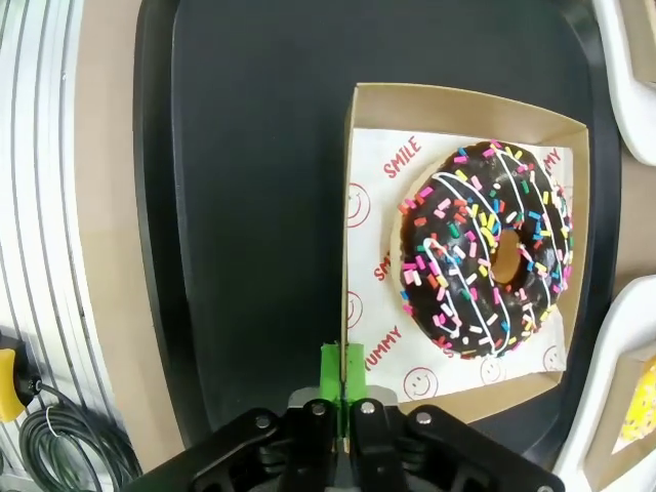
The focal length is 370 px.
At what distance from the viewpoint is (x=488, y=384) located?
17.6 centimetres

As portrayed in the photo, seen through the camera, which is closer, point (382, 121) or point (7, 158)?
point (382, 121)

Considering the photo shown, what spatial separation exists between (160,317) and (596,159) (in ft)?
0.751

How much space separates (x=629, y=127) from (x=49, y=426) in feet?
1.751

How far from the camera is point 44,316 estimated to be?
0.289 m

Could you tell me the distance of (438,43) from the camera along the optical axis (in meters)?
0.142

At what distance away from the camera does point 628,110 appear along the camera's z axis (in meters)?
0.144

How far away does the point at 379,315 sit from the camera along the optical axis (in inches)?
6.29

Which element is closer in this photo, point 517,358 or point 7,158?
point 517,358

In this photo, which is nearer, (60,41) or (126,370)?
(126,370)

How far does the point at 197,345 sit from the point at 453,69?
0.171 meters

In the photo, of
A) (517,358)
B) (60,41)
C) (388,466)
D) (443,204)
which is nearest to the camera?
(388,466)

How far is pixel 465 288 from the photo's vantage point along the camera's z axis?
0.141 meters

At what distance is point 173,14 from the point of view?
0.437 feet

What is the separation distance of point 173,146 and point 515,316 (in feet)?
0.538

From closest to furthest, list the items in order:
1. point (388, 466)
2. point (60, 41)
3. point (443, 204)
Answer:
point (388, 466), point (443, 204), point (60, 41)

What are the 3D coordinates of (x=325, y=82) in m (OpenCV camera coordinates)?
(0.002, -0.073, 0.145)

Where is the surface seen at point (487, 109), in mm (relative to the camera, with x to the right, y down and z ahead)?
(70, -63, 139)

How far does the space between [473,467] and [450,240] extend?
0.280 ft

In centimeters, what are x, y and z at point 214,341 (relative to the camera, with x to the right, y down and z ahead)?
(-4.9, 3.8, 16.4)

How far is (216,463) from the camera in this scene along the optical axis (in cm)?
7.9

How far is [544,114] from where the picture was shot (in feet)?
0.451

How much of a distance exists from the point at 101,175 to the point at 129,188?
0.016 metres
